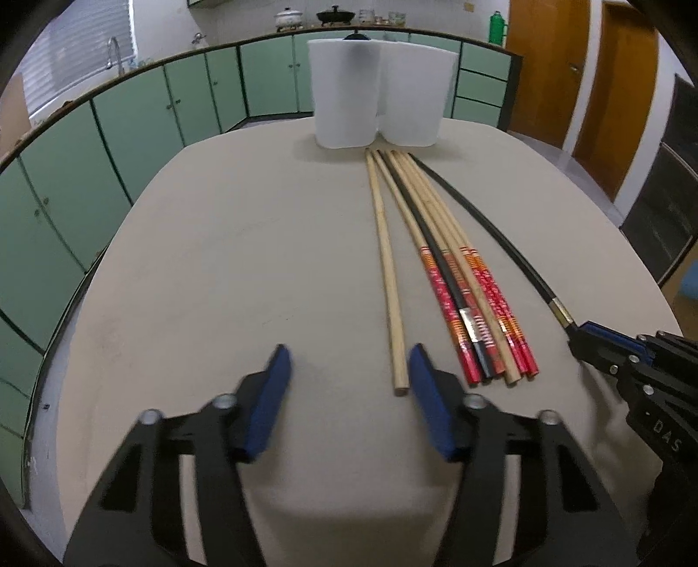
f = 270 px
The point at (x=338, y=427) is how far from the camera in mm? Reply in plain English. Answer: The distance between the camera and the point at (x=338, y=427) comes out to 103 mm.
If you measured straight from the long black chopstick at (x=493, y=231) to the plain wooden chopstick at (x=386, y=262) with a ruler, what would you get in mm? Reply in plain English. Answer: The distance of the long black chopstick at (x=493, y=231) from the plain wooden chopstick at (x=386, y=262) is about 91 mm.
Is the long black chopstick at (x=493, y=231) more in the foreground than the beige table at (x=218, y=284)? Write 1 for yes and 0 for no. Answer: 0
Range to the plain wooden chopstick at (x=386, y=262) in mm? Reply in plain English. Answer: The plain wooden chopstick at (x=386, y=262) sits 158 mm from the camera.
So how far is the beige table at (x=218, y=284) from the point at (x=239, y=374) in mm? Reply in plain English. Answer: The segment joining the beige table at (x=218, y=284) and the point at (x=239, y=374) has a length of 62 mm.
Depth reading at the point at (x=412, y=397) in mm? Reply in plain English. Answer: The image puts the point at (x=412, y=397) at a depth of 111 mm.
For the point at (x=209, y=396) and the point at (x=126, y=290), whose distance to the camera is larger? Reply in plain English. Answer: For the point at (x=209, y=396) versus the point at (x=126, y=290), the deeper object is the point at (x=126, y=290).
Distance of the point at (x=532, y=248) from the lens in mm? Reply in plain English. Answer: The camera is separated from the point at (x=532, y=248) by 170 mm.
